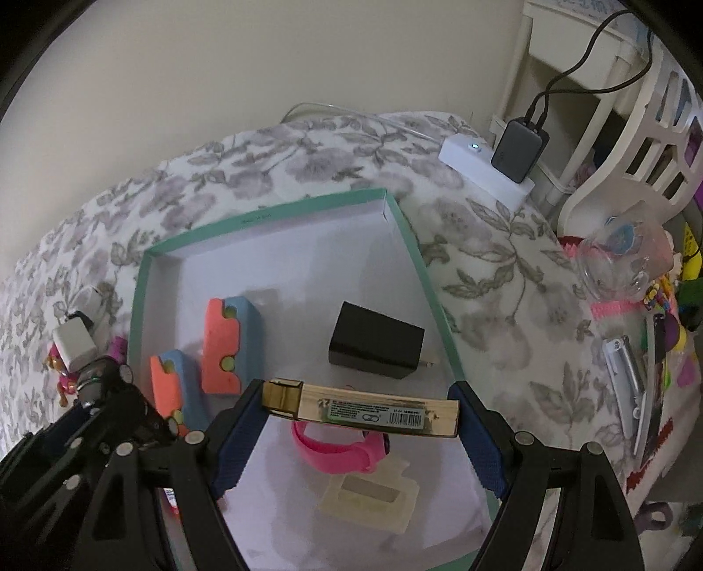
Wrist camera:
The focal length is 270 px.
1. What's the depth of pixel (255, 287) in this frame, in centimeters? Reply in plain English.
In camera coordinates, pixel (255, 287) has a depth of 20.6 centimetres.
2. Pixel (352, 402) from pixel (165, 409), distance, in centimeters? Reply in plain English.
The distance from pixel (352, 402) to pixel (165, 409) is 14.2 centimetres.
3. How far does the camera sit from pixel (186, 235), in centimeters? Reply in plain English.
The distance between the lens and pixel (186, 235) is 19.8 centimetres.
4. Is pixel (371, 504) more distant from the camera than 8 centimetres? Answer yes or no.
Yes
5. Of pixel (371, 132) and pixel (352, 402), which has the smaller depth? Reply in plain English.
Looking at pixel (371, 132) and pixel (352, 402), what sits nearer the lens is pixel (352, 402).
